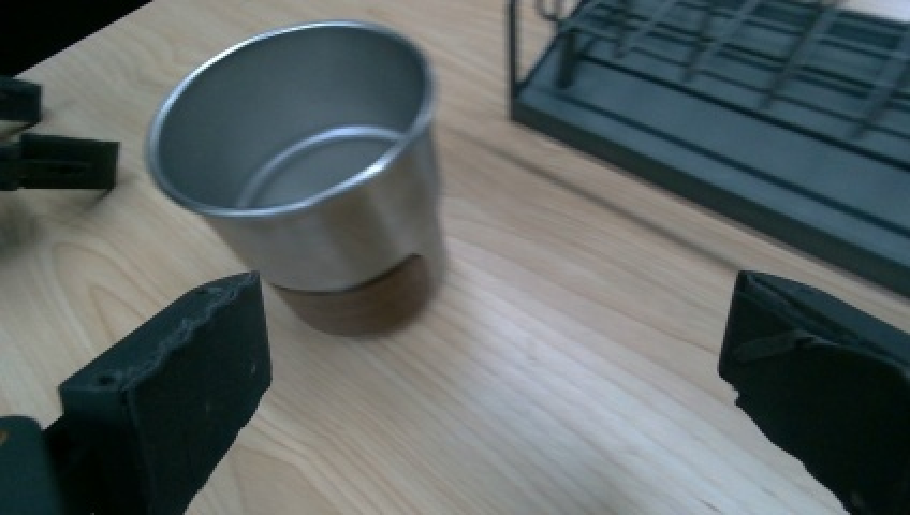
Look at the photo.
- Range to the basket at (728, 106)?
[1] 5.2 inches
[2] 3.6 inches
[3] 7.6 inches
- [3]
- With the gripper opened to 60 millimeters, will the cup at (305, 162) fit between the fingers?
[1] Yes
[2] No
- [2]
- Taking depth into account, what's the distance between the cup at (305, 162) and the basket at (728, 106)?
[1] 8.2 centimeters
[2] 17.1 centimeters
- [2]
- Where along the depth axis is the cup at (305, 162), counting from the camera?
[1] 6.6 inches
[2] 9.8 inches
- [1]
